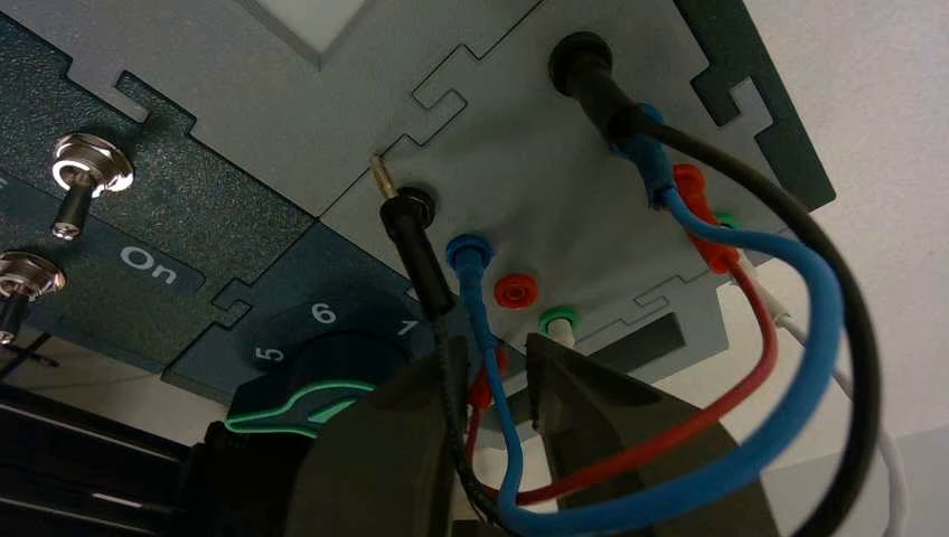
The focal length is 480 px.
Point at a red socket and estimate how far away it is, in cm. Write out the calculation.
Pixel: (516, 291)
Edge pixels: (494, 291), (537, 291)
Span in pixels = 537 − 494 = 43 px
True span ≈ 1.4 cm
Distance = focal length × true span ÷ span in pixels = 480 × 1.4 ÷ 43 = 15.6 cm
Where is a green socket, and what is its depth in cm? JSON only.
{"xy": [548, 318], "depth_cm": 16.2}
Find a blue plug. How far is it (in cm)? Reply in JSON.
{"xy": [468, 252], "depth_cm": 13.9}
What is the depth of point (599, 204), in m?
0.132
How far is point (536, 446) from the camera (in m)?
0.425
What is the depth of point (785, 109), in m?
0.114
